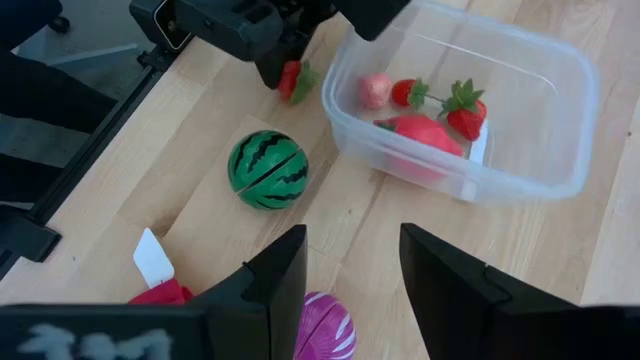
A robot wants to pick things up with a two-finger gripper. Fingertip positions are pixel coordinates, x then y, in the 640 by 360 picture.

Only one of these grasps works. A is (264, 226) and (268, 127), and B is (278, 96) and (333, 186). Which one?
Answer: A

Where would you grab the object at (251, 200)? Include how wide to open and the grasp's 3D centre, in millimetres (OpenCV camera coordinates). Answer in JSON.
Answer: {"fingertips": [[268, 228], [272, 125]], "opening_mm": 84, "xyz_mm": [-40, -5, 254]}

